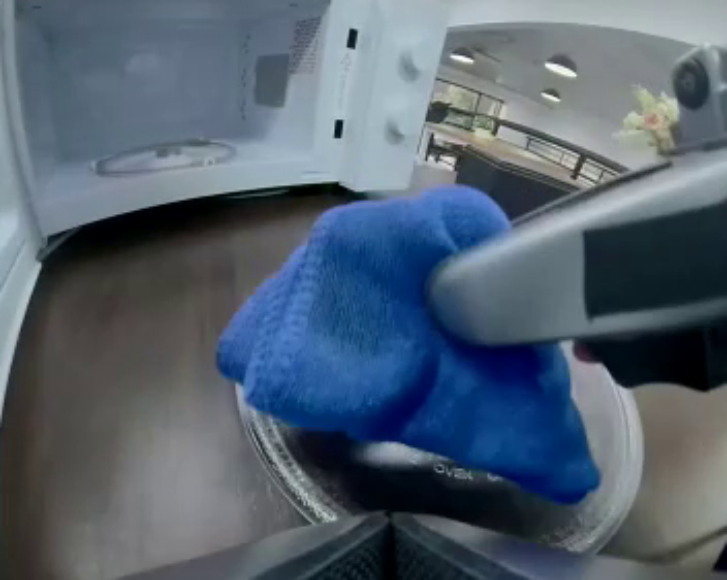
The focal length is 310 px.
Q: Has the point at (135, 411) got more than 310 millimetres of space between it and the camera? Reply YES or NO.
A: NO
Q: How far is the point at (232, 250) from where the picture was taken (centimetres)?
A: About 26.7 centimetres
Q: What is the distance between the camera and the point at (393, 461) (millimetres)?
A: About 122 millimetres
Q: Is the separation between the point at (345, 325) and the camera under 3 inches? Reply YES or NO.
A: NO
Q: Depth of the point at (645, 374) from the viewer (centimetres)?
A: About 9.8 centimetres
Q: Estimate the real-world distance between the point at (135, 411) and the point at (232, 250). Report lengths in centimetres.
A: About 16.6 centimetres
